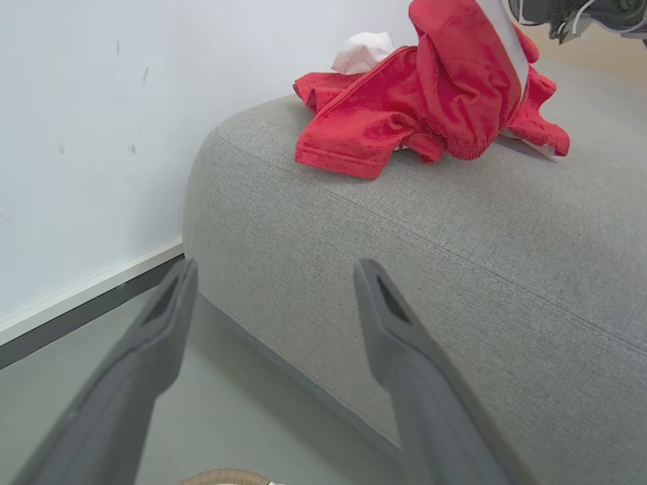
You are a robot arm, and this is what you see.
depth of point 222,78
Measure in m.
0.590 m

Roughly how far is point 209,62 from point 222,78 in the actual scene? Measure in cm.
3.7 cm

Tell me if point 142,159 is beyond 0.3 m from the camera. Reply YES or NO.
YES

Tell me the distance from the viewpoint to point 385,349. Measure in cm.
9.0 cm

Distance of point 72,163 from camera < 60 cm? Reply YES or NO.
YES

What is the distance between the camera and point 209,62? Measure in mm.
557 mm

